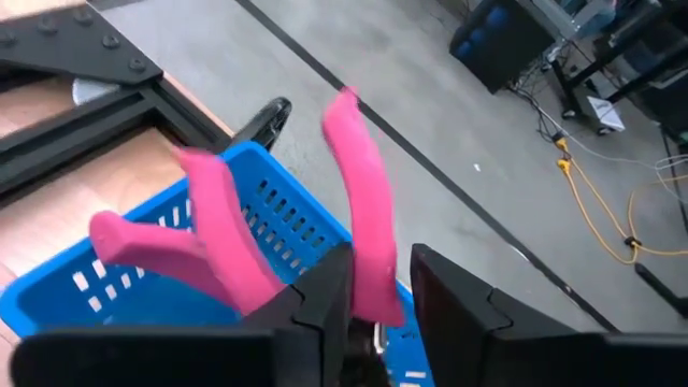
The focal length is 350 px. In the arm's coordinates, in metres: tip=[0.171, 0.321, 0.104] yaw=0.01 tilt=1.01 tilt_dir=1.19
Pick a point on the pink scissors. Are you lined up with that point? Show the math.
Pink scissors: pixel (360, 220)
Going straight down, the gripper lands at: (379, 257)
Gap right in the picture ≈ -0.014 m
Gap up in the picture ≈ 0.005 m
Picture right, in the arm's axes = (cos(yaw), sin(yaw)) = (cos(0.01), sin(0.01)) = (1.000, 0.010)
Picture up, in the arm's axes = (-sin(yaw), cos(yaw)) = (-0.010, 1.000)
Move = gap right × picture right + gap up × picture up = -0.014 × (1.000, 0.010) + 0.005 × (-0.010, 1.000) = (-0.014, 0.005) m
New position = tip + move = (0.171, 0.321) + (-0.014, 0.005) = (0.157, 0.326) m
Length of the move = √((-0.014)² + 0.005²) = 0.015 m
Lined up (within 0.02 m)? 0.015 < 0.02, so yes
